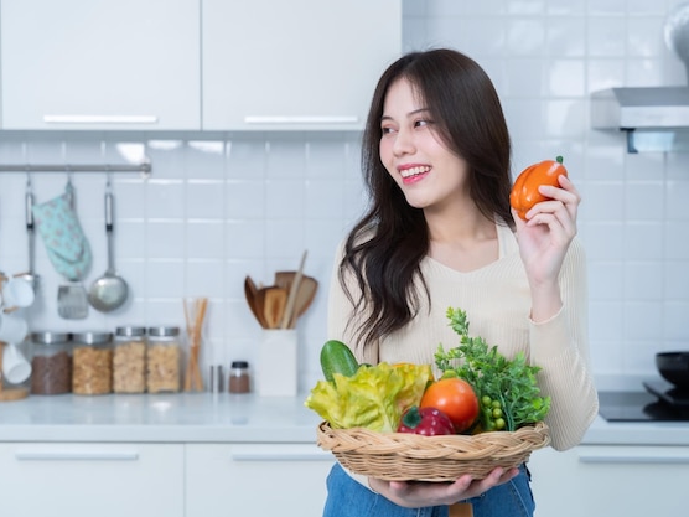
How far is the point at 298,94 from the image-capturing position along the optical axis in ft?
9.35

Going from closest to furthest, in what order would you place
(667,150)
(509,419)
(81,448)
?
(509,419) < (81,448) < (667,150)

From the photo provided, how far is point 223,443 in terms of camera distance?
2.65m

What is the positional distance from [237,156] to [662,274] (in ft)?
4.55

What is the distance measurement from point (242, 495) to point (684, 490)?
1.14 metres

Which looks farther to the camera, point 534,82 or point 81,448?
point 534,82

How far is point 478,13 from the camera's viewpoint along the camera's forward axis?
319 cm

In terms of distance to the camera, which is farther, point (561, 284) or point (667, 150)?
point (667, 150)

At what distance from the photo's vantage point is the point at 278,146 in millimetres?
3244

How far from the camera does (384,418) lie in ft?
4.78

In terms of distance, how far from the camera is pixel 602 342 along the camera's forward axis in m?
3.23

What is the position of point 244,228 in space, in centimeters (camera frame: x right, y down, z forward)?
(-32, -9, 326)

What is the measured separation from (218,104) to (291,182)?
1.55 ft

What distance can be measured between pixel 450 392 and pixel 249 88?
1.62 meters

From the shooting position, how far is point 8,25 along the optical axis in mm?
2852

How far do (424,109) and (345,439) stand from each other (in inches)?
24.2

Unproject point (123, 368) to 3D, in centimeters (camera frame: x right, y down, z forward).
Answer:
(-67, 34, 313)

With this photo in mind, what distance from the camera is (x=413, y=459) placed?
139 cm

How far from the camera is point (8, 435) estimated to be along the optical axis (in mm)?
2646

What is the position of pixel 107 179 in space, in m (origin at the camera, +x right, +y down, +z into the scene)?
(-0.75, -0.25, 3.26)

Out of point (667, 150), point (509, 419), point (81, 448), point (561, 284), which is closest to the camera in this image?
point (509, 419)

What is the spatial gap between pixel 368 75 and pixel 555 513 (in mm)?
1275

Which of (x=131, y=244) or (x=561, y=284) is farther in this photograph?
(x=131, y=244)
